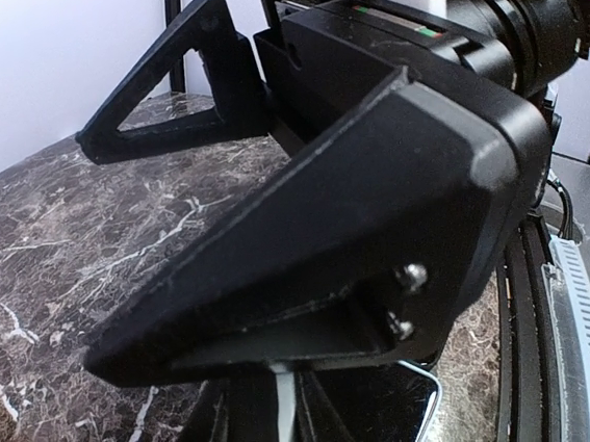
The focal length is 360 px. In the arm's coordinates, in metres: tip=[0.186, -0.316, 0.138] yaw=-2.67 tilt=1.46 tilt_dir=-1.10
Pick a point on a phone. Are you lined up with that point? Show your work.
Phone: pixel (404, 406)
Where the gripper would land if it went straight down: (263, 382)
Offset right in the image ≈ 0.092 m
Offset up in the image ≈ 0.041 m (measured parallel to the ground, though from here the point appears below the landing spot)
Image right, in the arm's axes = (cos(yaw), sin(yaw)) = (cos(-2.67), sin(-2.67)) = (-0.891, -0.454)
Image up, in the arm's axes = (-sin(yaw), cos(yaw)) = (0.454, -0.891)
Move = offset right × image right + offset up × image up = 0.092 × (-0.891, -0.454) + 0.041 × (0.454, -0.891) = (-0.063, -0.078) m
New position = tip + move = (0.186, -0.316) + (-0.063, -0.078) = (0.123, -0.394) m
Distance to move = √((-0.063)² + (-0.078)²) = 0.100 m
Lined up (within 0.02 m)? 0.100 ≥ 0.02, so no
